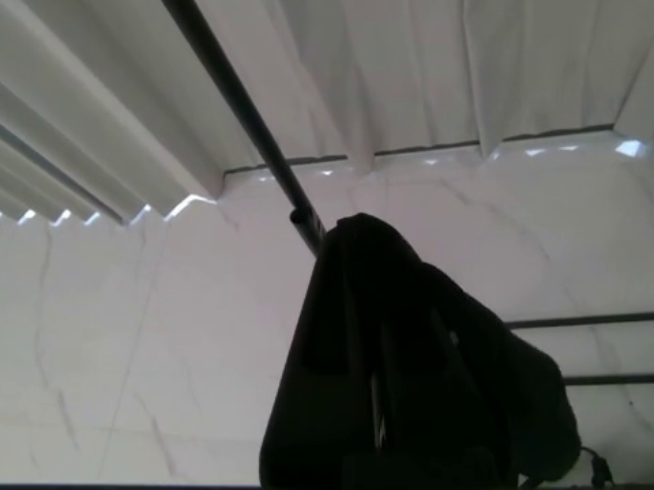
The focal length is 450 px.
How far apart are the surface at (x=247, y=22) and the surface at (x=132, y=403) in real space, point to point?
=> ~112.0 centimetres.
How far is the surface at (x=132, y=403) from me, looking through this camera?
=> ~131.0 centimetres.
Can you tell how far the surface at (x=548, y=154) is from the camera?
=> ~132.9 centimetres.
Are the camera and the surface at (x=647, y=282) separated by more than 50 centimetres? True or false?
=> True.
